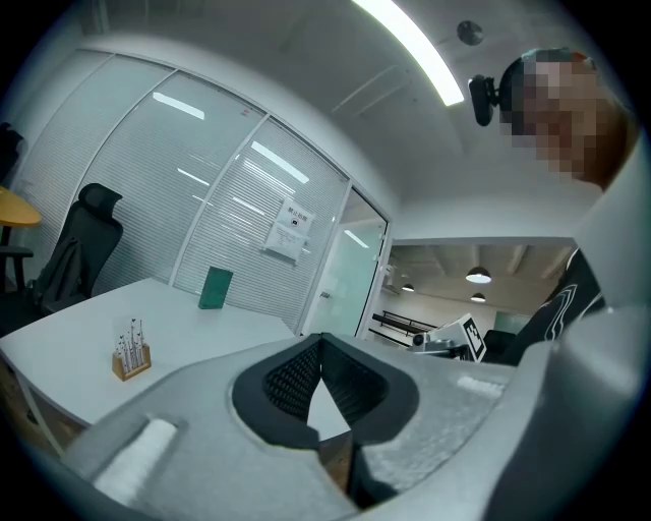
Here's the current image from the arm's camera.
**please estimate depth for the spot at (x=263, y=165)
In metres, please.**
1.140

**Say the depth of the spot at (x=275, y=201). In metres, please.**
1.213

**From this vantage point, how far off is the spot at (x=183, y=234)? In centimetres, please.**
83.6

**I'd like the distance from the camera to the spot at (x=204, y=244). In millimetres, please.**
923

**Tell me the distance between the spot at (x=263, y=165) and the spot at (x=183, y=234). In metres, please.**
0.832

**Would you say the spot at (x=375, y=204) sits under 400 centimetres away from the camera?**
Yes.

